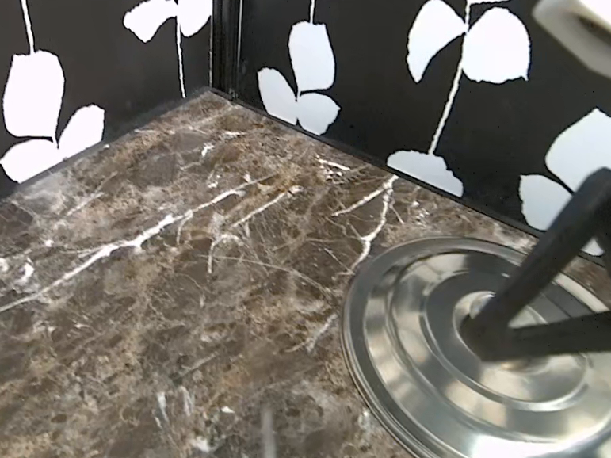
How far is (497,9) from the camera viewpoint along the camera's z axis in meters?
0.589

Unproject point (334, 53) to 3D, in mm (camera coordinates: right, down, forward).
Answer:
(36, -220, 717)

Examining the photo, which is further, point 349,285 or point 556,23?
point 349,285

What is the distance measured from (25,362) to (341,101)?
50.8cm

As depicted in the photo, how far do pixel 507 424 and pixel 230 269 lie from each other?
26.0 centimetres

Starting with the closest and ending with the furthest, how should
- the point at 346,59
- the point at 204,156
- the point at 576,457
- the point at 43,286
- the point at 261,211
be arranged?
the point at 576,457 < the point at 43,286 < the point at 261,211 < the point at 204,156 < the point at 346,59

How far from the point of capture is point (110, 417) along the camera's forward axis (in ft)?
1.215

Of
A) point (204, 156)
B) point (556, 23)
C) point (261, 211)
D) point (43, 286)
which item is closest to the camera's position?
point (556, 23)

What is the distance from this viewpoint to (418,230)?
1.886 ft

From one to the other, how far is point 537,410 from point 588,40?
35.0cm

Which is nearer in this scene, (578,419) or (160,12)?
(578,419)

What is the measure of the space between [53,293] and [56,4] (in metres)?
0.289

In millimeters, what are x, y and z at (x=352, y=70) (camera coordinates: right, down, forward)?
(60, -197, 714)

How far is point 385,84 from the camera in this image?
699 mm

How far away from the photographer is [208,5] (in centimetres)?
74.3

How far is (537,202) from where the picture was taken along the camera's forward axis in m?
0.663

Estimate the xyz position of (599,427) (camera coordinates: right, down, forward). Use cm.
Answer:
(21.7, 13.8, 40.7)

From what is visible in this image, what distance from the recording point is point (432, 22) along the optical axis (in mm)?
631

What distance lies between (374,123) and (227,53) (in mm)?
243

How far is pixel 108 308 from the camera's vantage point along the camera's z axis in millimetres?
444

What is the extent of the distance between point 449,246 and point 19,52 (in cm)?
47.2

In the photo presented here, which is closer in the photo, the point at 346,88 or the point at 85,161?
the point at 85,161

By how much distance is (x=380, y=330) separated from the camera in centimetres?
45.7
